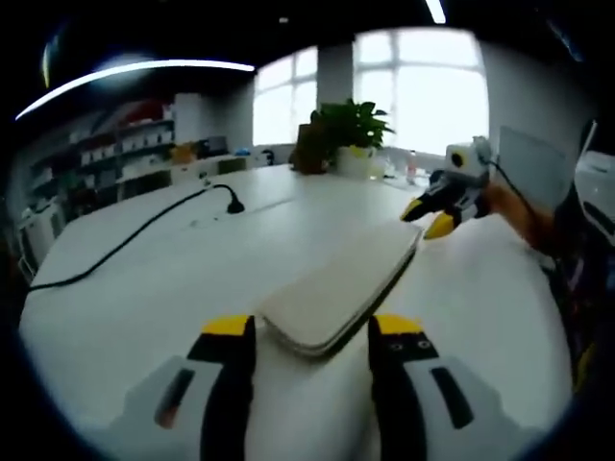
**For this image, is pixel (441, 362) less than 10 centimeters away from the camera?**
yes

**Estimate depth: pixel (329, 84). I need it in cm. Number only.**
244

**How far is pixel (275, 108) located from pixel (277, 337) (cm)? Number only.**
396

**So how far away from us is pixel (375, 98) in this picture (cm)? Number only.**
216

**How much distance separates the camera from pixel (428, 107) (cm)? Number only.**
177

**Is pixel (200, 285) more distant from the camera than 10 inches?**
no

